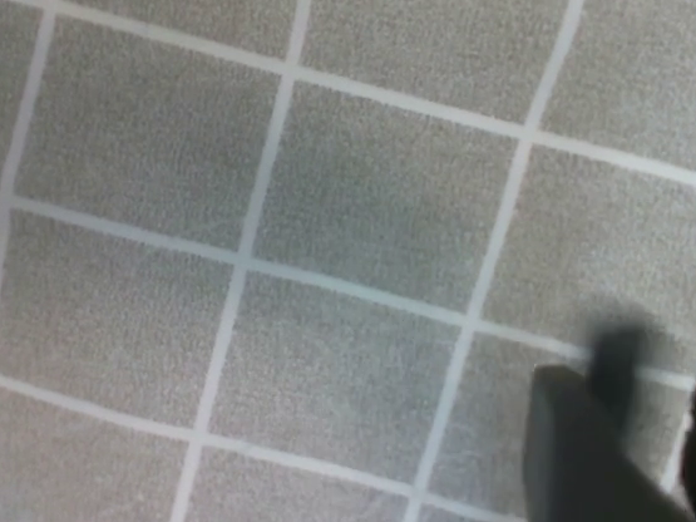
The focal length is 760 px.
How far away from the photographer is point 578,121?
0.151m

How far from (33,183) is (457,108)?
8.9 cm

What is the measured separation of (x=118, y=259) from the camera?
16.1cm

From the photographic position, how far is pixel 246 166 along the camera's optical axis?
156mm

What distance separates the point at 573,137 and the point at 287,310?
0.223ft

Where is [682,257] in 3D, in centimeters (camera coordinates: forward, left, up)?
(15.4, -6.7, 0.1)

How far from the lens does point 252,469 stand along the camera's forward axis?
166 millimetres

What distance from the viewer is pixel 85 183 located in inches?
6.24

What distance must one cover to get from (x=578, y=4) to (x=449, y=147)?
0.119 feet

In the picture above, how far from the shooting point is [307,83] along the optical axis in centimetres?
15.3

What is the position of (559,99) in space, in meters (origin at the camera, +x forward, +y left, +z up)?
(0.151, -0.042, 0.032)

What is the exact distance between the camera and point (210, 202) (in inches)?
6.21

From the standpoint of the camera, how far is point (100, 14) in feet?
0.503

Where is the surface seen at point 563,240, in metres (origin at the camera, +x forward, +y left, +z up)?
(0.155, -0.044, 0.004)

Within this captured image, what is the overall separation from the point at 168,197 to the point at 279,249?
0.083 ft

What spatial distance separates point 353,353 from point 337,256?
2.1cm

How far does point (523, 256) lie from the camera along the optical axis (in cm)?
15.6

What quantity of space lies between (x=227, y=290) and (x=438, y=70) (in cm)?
6.3
